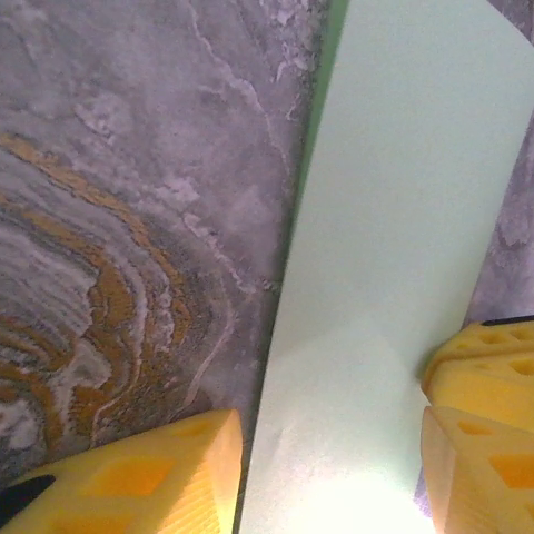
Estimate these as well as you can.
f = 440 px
How far in front of the tool tip does the green sheet @ [434, 83] sit along the approach axis, ignoring sideways offset? A rough figure will do.
2 inches
Align with the green sheet @ [434, 83]: left or right?
Right
